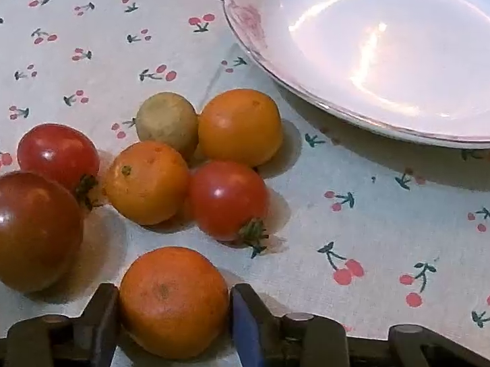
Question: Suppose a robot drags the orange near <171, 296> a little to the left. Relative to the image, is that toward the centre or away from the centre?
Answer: away from the centre

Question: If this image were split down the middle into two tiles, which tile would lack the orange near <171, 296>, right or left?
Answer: right

